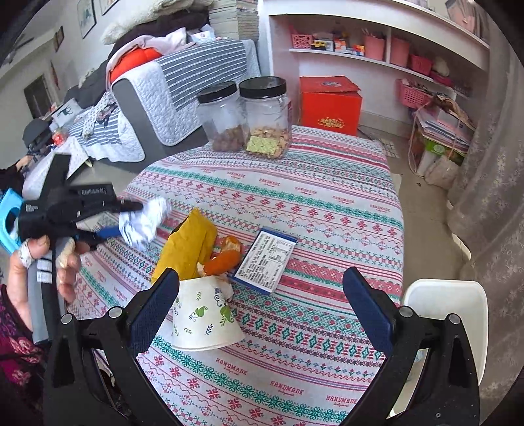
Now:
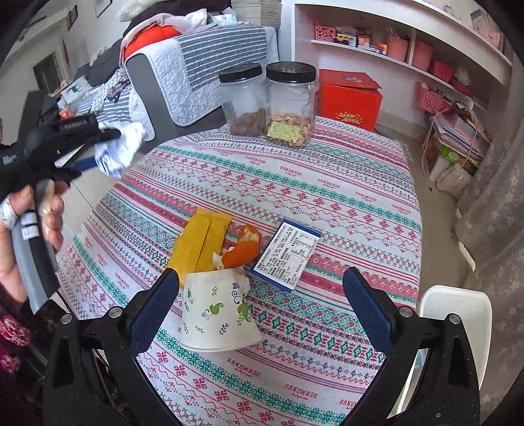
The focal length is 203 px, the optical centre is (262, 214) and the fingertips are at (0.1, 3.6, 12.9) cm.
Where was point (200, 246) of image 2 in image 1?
[187, 257]
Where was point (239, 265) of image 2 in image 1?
[222, 273]
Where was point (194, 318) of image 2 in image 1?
[183, 321]
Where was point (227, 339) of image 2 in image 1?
[212, 339]
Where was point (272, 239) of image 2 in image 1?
[251, 248]
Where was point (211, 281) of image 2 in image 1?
[195, 287]
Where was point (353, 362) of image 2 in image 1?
[336, 358]
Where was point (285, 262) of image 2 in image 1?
[263, 267]
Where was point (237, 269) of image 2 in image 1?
[219, 277]
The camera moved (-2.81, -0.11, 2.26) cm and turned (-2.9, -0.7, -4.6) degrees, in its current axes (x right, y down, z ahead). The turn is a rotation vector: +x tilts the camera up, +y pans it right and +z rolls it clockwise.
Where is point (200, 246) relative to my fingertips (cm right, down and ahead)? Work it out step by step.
Same point in image 1: (187, 257)
Lens distortion: too large to triangulate
Depth ≈ 25.2 cm
Right of the camera ≈ -8.1 cm
Down from the camera ≈ 4.2 cm
Offset = (right, down, depth) − fingertips = (-8.1, 4.2, 25.2) − (0.1, 3.6, 12.9) = (-8.2, 0.6, 12.3) cm
Between the fingers? no
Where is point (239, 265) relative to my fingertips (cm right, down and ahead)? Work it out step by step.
Same point in image 1: (222, 273)
Lens distortion: too large to triangulate
Depth ≈ 22.3 cm
Right of the camera ≈ -2.6 cm
Down from the camera ≈ 5.8 cm
Offset = (right, down, depth) − fingertips = (-2.6, 5.8, 22.3) − (0.1, 3.6, 12.9) = (-2.7, 2.2, 9.4) cm
Between the fingers? no
